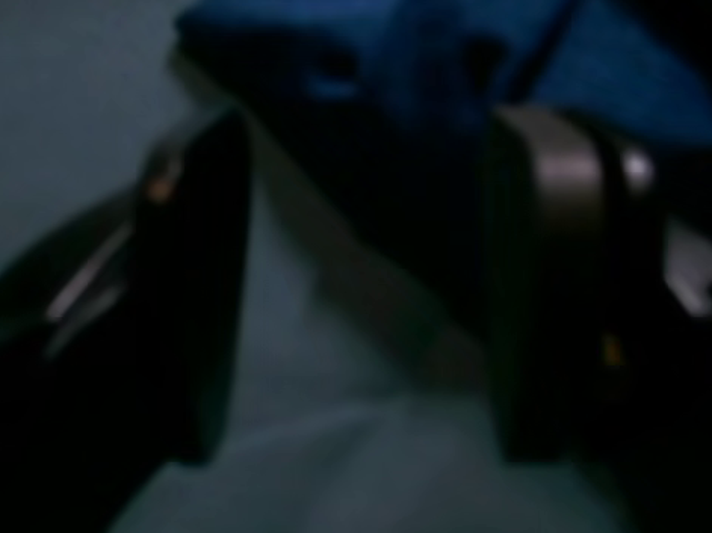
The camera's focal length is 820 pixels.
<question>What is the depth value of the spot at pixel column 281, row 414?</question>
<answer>0.19 metres</answer>
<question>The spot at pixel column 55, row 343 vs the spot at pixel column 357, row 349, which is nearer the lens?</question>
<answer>The spot at pixel column 55, row 343</answer>
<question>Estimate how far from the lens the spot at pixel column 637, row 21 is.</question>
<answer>0.21 metres</answer>
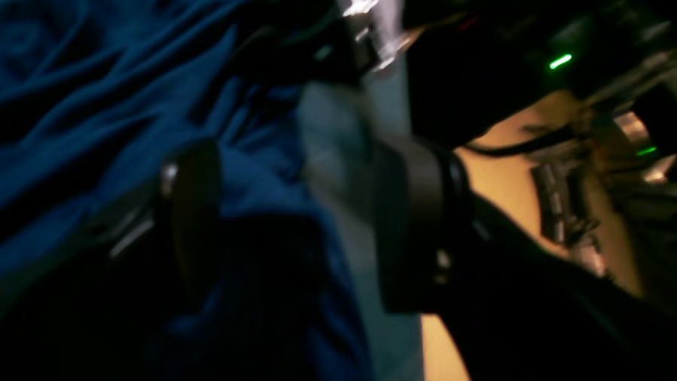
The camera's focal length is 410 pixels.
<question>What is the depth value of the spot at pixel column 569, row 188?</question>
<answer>2.20 metres</answer>
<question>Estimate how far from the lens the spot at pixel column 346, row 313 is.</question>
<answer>0.29 metres</answer>
